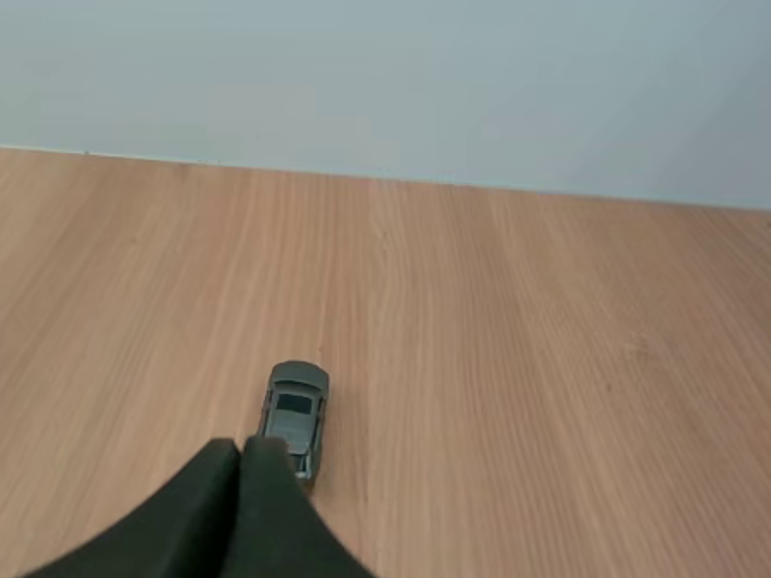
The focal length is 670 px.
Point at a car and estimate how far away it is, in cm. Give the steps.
Position in the image: (295, 401)
Endpoints: (262, 419), (321, 426)
Size in pixels = sqrt((321 - 262)^2 + (426 - 419)^2) = 59 px
True size: about 2.4 cm
Depth = focal length * true size / size in pixels = 670 * 2.4 / 59 = 27.3 cm
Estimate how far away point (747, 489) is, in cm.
27.4
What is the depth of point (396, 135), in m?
0.454
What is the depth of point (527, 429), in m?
0.293
